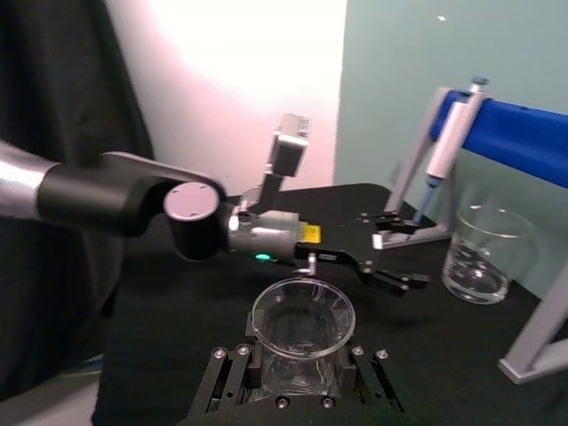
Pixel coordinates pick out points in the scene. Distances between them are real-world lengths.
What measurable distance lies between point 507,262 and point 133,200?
478mm

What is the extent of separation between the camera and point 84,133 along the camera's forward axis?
0.750 metres

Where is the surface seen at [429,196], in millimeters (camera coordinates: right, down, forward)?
(216, -24, 507)

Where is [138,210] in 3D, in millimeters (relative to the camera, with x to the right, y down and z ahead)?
(-156, -3, 379)

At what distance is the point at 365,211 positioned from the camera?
0.750 m

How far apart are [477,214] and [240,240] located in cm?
36.3

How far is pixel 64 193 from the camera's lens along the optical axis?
1.182ft

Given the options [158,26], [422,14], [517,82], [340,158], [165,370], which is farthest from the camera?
[340,158]

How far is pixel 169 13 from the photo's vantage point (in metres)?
0.837

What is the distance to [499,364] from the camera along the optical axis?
1.308 ft

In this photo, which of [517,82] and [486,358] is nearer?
[486,358]

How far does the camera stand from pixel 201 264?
568 mm

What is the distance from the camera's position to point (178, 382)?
375 millimetres

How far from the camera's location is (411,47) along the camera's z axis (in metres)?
0.719

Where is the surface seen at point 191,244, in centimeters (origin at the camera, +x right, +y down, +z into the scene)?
(-10.0, 3.5, 38.6)

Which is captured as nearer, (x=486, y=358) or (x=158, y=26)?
(x=486, y=358)

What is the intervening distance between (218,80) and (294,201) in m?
0.422

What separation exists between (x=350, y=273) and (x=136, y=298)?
0.321 metres

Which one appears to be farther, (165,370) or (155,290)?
(155,290)

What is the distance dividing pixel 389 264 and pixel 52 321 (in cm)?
83.7

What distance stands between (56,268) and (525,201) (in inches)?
38.48

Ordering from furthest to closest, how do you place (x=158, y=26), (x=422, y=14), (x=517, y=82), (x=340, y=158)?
(x=340, y=158), (x=158, y=26), (x=422, y=14), (x=517, y=82)

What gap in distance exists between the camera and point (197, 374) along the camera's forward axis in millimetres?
385
